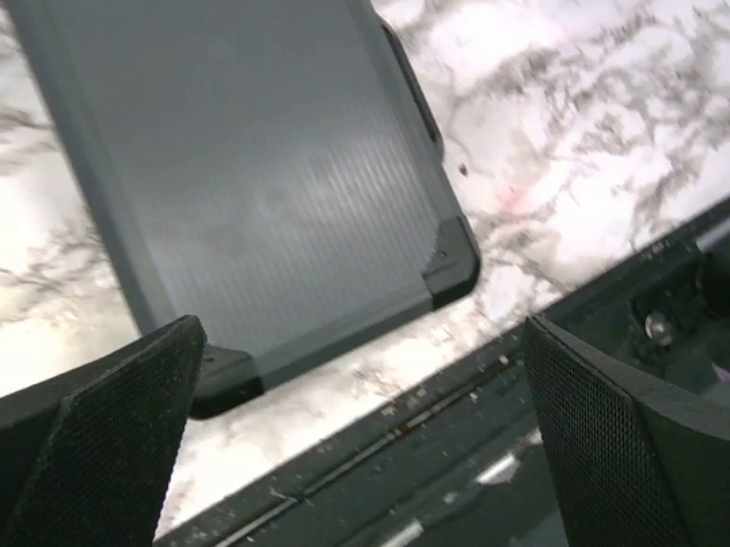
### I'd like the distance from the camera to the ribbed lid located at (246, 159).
The camera is 0.31 meters from the ribbed lid located at (246, 159).

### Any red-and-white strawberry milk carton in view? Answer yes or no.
no

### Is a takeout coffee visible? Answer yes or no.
no

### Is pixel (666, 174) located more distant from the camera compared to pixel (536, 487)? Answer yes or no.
yes

